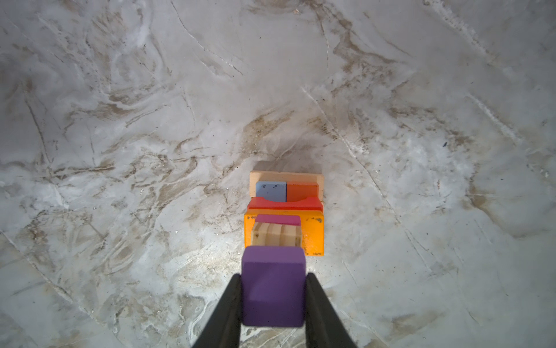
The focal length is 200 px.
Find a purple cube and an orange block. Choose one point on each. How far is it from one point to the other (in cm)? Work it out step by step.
Purple cube: at (273, 266), depth ~ 8.7 cm
Orange block: at (300, 190), depth ~ 18.0 cm
Offset across the image ~ 3.4 cm
Depth offset = 18.0 - 8.7 = 9.3 cm
Total distance = sqrt(offset across the image**2 + depth offset**2) = sqrt(3.4**2 + 9.3**2) = 9.9 cm
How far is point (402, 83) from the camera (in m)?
0.192
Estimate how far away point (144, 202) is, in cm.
22.6
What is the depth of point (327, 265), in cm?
21.6
